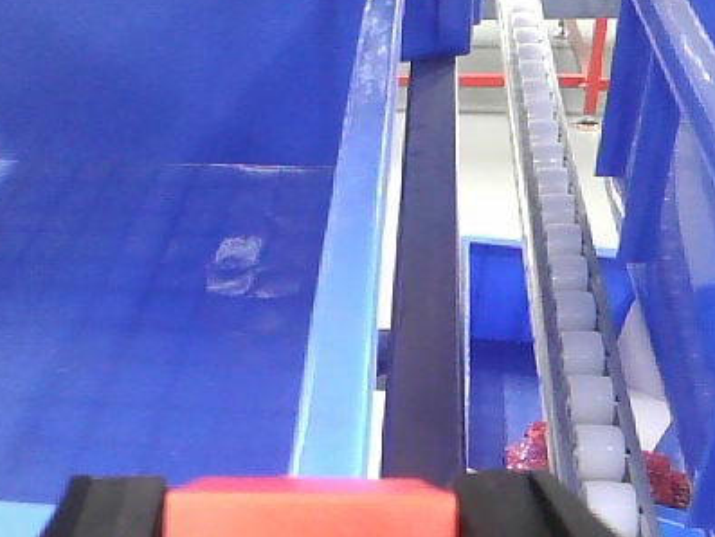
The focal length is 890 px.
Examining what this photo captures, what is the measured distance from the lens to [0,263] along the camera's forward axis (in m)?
0.568

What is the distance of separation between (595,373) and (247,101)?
30.0 centimetres

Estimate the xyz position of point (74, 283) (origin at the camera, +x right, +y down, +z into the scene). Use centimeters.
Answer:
(-17.7, 1.0, 55.0)

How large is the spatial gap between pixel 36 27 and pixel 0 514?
18.77 inches

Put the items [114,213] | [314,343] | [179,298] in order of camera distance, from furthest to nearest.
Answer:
[114,213], [179,298], [314,343]

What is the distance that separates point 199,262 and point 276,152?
0.123 metres

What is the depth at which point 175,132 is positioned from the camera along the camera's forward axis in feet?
2.121

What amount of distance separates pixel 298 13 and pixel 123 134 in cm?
16.1

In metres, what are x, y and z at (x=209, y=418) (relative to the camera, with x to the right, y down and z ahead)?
(-0.076, 0.078, 0.457)

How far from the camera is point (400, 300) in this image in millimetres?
512

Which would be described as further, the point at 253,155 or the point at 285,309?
the point at 253,155

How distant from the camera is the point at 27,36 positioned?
614 millimetres

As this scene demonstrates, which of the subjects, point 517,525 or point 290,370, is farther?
point 290,370

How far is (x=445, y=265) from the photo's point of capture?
1.796 feet

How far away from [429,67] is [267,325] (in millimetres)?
348

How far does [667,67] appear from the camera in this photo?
44.0 centimetres

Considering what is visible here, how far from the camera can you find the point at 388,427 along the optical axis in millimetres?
435

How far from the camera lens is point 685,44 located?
0.436m

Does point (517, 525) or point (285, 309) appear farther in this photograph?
point (285, 309)

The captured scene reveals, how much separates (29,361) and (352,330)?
0.962ft

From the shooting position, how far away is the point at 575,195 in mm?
647

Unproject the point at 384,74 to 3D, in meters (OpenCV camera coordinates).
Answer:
(0.012, -0.088, 0.409)

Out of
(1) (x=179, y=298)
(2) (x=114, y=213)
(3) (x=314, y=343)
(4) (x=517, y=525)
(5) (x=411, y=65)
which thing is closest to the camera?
(4) (x=517, y=525)
